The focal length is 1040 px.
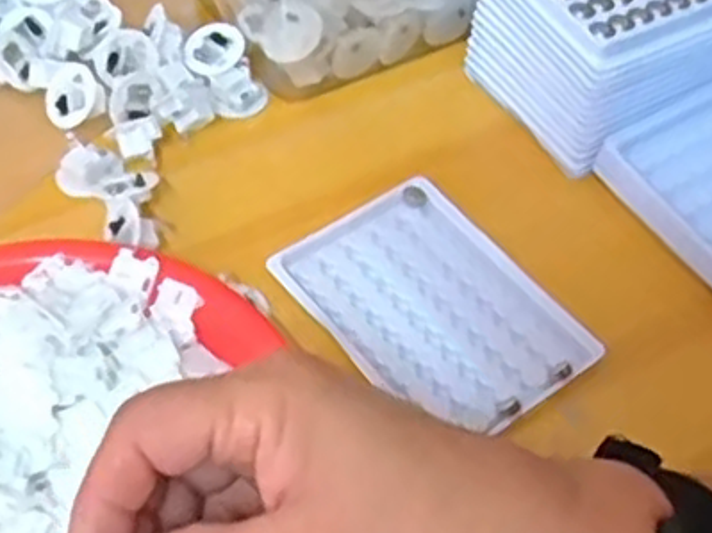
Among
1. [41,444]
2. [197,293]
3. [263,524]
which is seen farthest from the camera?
[197,293]

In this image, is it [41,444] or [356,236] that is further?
[356,236]

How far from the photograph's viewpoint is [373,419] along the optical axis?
0.267 meters

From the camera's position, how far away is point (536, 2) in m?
0.507

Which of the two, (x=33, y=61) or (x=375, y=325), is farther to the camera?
(x=33, y=61)

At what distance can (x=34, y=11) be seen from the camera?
0.536 m

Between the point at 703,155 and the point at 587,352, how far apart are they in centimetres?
12.6

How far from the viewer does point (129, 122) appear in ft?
1.664

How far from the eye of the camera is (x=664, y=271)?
1.681ft

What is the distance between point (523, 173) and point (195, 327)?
0.657 ft

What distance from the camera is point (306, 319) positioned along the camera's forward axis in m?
0.468

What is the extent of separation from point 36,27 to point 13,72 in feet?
0.094

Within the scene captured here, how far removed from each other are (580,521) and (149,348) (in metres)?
0.222

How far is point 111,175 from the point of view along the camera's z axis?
0.507 meters

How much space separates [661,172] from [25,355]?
0.306m

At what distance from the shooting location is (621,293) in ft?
1.722

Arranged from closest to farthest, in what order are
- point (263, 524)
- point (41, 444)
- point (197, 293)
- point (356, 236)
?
point (263, 524)
point (41, 444)
point (197, 293)
point (356, 236)

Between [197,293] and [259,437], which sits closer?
[259,437]

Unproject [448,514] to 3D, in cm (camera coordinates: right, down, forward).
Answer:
(2.3, 6.2, 25.9)

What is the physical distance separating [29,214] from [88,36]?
100 millimetres

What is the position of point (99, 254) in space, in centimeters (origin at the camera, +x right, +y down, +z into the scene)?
(-11.4, -0.6, 45.7)

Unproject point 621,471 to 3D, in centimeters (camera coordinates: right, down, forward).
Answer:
(7.5, 5.8, 29.6)

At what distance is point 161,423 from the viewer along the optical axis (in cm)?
26.6
